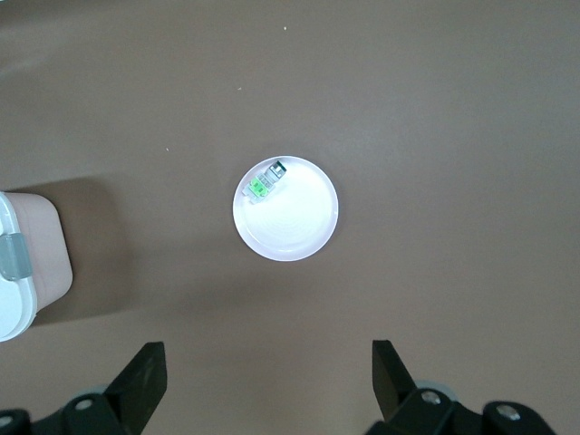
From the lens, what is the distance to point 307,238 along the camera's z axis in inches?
24.86

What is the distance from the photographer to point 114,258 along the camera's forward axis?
2.123ft

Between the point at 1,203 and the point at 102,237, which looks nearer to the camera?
the point at 1,203

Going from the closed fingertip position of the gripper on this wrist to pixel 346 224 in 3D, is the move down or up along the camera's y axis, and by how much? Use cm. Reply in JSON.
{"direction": "up", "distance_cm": 5.0}

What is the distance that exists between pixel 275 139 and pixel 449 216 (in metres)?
0.339

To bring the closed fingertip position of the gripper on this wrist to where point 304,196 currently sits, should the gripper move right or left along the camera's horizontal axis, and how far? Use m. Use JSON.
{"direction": "right", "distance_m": 0.033}

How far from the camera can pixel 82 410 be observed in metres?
0.100

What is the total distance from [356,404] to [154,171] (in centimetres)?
57.7

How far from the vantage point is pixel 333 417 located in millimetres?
670

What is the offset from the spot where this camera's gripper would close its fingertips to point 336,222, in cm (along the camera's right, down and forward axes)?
(9.1, -5.3, 46.9)

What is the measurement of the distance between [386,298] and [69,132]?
64.9cm

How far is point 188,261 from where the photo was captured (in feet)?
2.116

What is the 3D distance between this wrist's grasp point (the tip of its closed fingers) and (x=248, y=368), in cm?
55.2

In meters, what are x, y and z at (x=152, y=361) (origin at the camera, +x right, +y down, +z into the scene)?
(-0.054, 0.055, 0.135)

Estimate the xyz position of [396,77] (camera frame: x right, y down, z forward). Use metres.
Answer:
(0.181, -0.246, 0.605)

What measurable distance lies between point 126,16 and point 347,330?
0.684 metres

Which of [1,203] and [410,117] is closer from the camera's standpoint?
[1,203]

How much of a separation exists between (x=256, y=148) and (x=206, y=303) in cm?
30.0

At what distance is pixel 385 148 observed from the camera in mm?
618

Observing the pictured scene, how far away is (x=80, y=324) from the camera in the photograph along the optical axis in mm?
662

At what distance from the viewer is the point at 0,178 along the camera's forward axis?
63.6 centimetres

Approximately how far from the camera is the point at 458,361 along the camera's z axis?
653 mm

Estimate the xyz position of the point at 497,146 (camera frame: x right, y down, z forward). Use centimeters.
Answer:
(36.3, -12.8, 61.3)

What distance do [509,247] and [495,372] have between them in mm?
237
